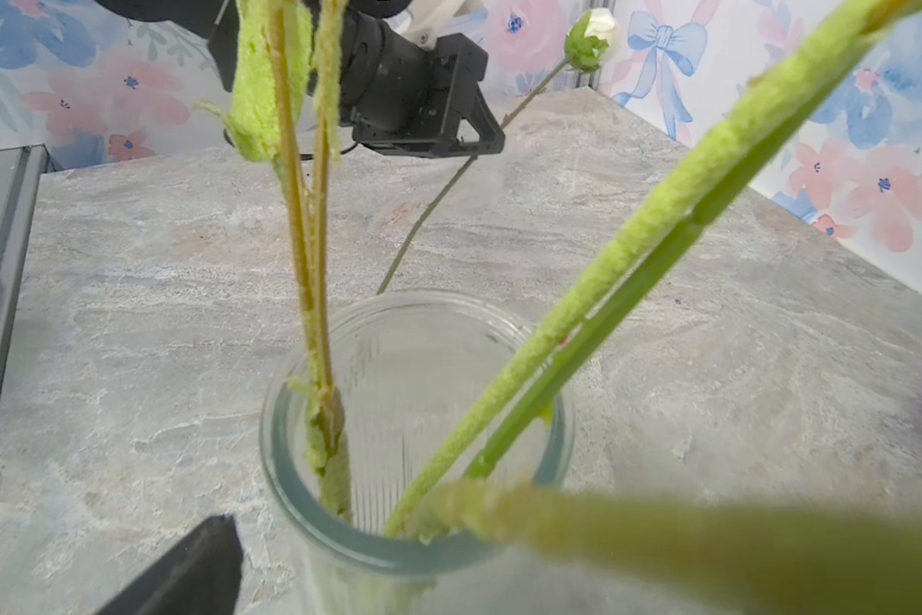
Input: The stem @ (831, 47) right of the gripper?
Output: Yes.
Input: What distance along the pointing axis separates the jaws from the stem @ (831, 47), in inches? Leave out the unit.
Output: 0.4
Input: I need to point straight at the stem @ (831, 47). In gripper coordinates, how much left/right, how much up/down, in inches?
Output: 1.8 right, then 3.1 up
